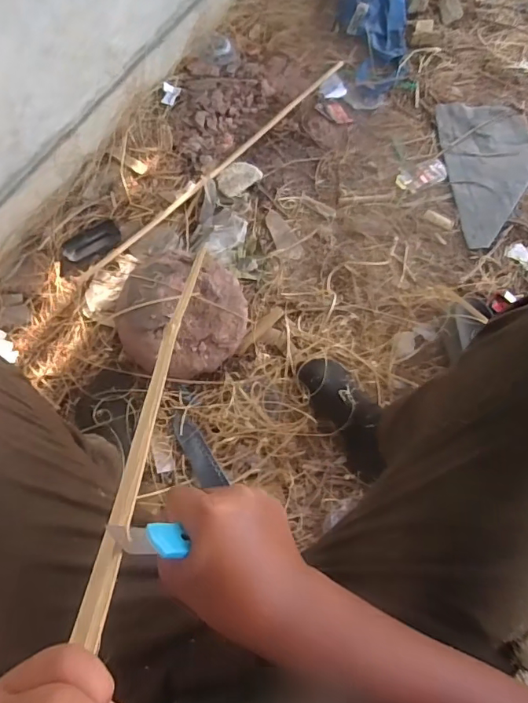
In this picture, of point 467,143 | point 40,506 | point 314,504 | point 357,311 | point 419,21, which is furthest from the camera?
point 419,21

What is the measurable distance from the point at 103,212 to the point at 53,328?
0.855 ft

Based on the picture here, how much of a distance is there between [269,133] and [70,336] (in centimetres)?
60.9

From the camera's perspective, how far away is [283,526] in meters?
0.338

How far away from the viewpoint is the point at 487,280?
2.969ft

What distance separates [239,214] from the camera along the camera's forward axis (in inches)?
38.43

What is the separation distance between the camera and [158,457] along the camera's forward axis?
2.612 feet

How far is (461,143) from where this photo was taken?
105.7 centimetres

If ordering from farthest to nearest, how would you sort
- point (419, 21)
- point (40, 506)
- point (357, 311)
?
point (419, 21) > point (357, 311) > point (40, 506)

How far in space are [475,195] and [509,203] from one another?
6.7 cm

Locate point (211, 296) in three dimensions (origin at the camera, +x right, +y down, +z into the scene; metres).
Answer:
(-0.086, -0.091, 0.804)

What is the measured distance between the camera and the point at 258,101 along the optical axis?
1.117m

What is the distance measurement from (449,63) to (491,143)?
0.248 meters

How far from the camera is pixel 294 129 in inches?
42.47

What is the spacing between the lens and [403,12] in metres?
1.147

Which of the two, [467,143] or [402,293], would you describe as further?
[467,143]

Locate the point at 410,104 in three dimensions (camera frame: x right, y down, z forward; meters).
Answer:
(0.332, -0.561, 1.107)

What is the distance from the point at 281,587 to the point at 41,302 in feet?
2.544

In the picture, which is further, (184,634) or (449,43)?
(449,43)

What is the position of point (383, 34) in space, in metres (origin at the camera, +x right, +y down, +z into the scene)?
(0.280, -0.748, 1.149)

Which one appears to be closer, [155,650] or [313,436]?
[155,650]

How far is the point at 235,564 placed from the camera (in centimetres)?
30.3

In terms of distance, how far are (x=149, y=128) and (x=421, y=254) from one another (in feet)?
2.052
